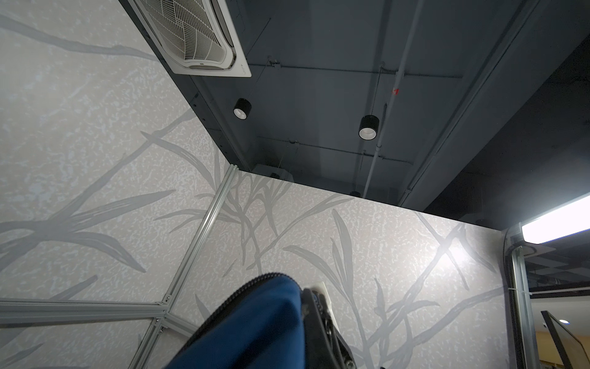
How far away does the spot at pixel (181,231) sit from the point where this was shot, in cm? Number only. 73.8
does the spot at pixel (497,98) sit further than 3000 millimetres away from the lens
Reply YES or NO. NO
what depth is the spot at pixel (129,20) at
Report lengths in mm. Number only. 463
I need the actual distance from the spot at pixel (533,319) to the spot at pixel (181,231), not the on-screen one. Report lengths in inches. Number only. 42.2
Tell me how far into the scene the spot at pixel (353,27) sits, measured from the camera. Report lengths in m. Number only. 2.140
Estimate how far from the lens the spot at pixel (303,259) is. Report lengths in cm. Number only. 73.9
